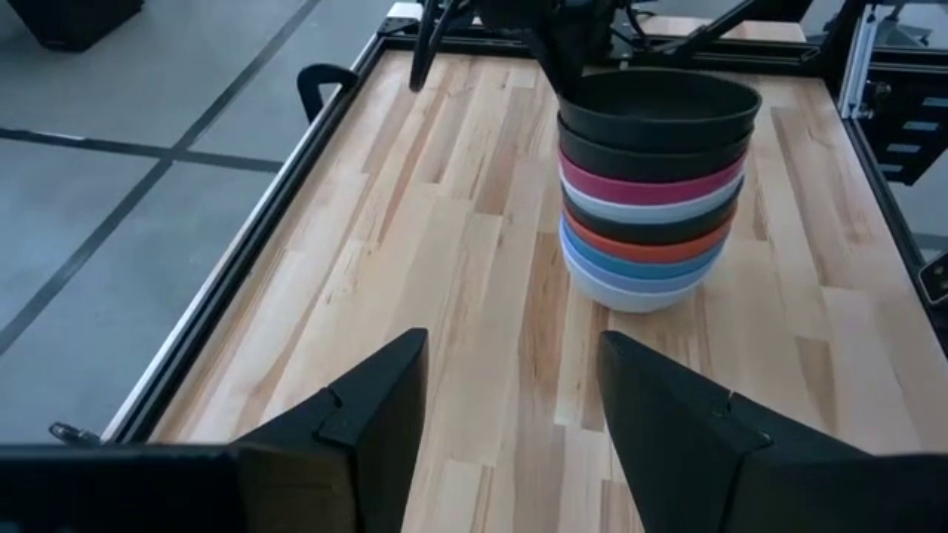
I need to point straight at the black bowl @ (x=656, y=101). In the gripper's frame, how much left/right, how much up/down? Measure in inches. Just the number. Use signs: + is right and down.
5.9, -2.0

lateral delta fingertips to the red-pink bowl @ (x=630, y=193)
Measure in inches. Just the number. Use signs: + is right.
4.0

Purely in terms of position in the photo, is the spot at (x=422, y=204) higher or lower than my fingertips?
higher

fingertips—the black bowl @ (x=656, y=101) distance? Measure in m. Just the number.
0.391

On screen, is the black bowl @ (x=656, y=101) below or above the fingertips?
above

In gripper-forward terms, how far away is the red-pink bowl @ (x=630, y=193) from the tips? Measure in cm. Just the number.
25.7

